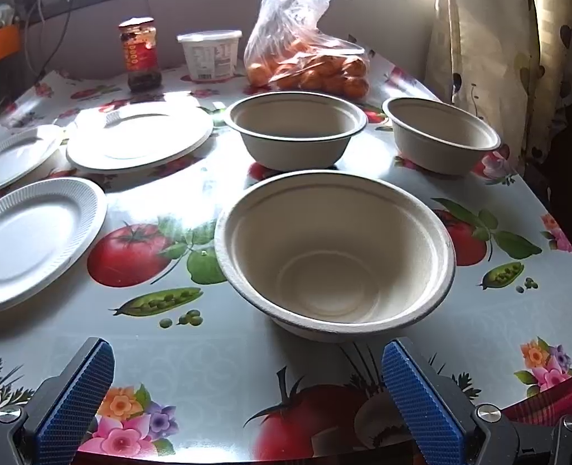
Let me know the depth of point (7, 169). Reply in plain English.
Point (7, 169) sits about 343mm away.
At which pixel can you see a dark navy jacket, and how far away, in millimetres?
I can't see the dark navy jacket here.
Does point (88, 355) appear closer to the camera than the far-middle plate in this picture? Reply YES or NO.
YES
